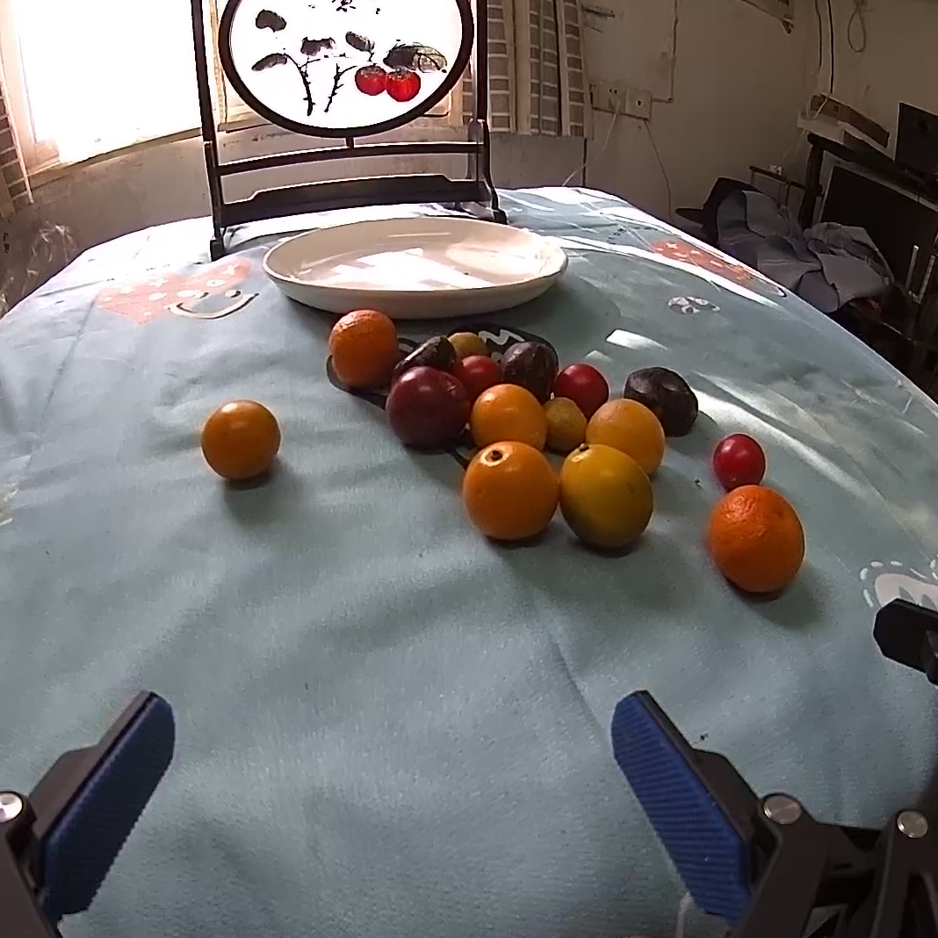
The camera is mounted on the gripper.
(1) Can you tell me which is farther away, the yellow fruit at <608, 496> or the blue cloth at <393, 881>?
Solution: the yellow fruit
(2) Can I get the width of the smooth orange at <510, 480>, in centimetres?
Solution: roughly 3.7 centimetres
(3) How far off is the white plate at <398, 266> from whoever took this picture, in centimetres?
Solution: roughly 44.7 centimetres
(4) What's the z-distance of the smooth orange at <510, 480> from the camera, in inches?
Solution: roughly 7.7 inches
